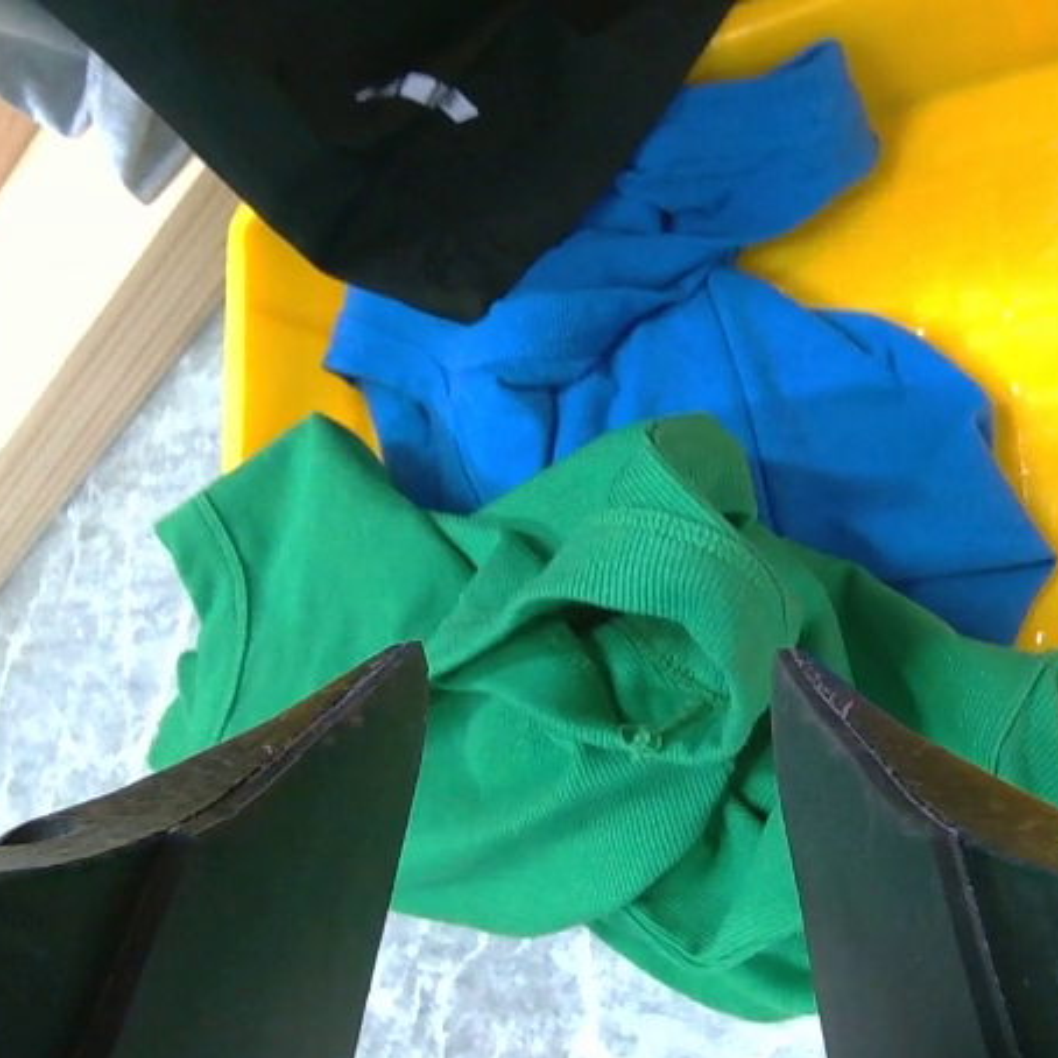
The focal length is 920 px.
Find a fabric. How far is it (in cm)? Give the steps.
Pixel: (565, 658)
Opposite edges: (574, 925), (726, 433)
Size in the image = sqrt((726 - 574)^2 + (925 - 433)^2) = 515 px
Real size ≈ 14.4 cm
Distance from the camera = focal length * real size / size in the image = 920 * 14.4 / 515 = 25.7 cm
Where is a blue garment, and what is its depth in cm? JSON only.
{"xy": [637, 320], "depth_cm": 33.6}
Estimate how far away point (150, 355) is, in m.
0.480
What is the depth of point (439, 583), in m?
0.298
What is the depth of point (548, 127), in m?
0.307
